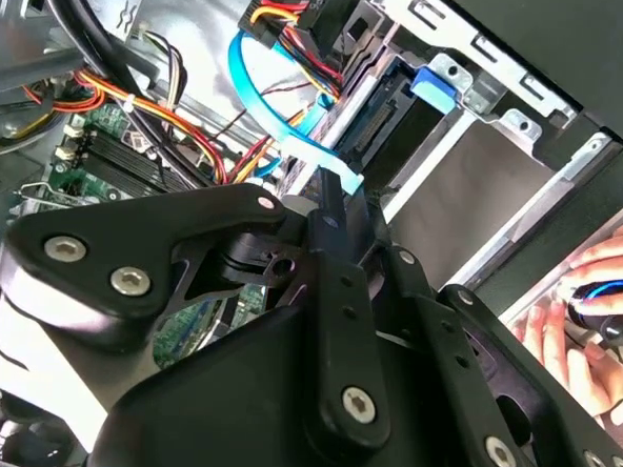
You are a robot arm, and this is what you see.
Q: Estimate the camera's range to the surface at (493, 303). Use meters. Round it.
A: ~0.18 meters
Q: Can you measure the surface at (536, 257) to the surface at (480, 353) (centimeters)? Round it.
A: ~8 centimeters
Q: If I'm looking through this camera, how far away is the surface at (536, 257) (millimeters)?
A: ~167 millimeters
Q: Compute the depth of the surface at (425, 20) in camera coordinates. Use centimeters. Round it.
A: ~13 centimeters
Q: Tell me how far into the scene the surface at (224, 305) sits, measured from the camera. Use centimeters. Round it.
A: ~33 centimeters
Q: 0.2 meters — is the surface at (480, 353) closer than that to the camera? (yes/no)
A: Yes
